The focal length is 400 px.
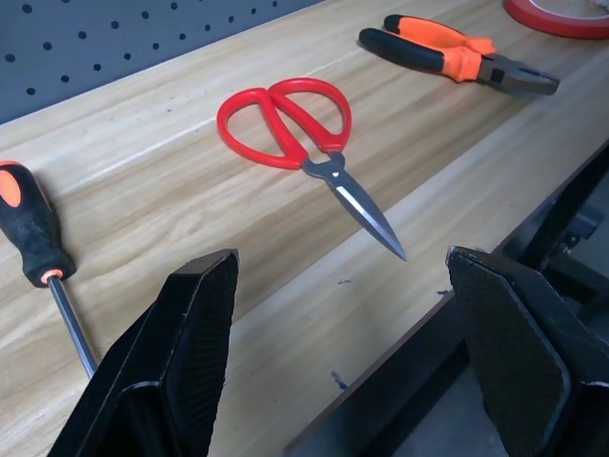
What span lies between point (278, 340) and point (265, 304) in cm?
1.9

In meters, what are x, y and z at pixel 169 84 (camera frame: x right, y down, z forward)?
(-0.108, -0.116, 0.315)

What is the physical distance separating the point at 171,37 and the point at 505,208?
0.301 metres

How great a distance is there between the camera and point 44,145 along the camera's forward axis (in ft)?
0.887

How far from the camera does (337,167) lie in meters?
0.238

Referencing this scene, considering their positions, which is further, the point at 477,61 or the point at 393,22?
the point at 393,22

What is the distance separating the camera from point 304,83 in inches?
11.58

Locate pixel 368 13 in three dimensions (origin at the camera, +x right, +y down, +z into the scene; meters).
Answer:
(0.064, -0.214, 0.390)

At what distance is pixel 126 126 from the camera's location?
280 millimetres

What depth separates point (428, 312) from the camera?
18.1 centimetres

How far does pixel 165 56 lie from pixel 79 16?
73 millimetres

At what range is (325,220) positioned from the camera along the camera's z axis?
217 mm

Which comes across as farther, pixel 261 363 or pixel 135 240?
pixel 135 240

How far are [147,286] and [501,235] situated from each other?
183 millimetres

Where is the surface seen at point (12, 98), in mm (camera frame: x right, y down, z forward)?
(-218, -97, 292)

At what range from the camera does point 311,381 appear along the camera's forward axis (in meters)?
0.161

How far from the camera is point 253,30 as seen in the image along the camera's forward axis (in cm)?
37.5

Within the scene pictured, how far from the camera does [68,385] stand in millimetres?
162

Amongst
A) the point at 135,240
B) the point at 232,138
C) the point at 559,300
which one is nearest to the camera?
the point at 559,300

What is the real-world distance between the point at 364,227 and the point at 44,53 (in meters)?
0.269

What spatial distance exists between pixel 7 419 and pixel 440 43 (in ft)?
1.197

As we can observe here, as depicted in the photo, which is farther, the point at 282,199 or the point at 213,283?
the point at 282,199

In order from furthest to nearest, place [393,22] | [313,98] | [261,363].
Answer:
1. [393,22]
2. [313,98]
3. [261,363]
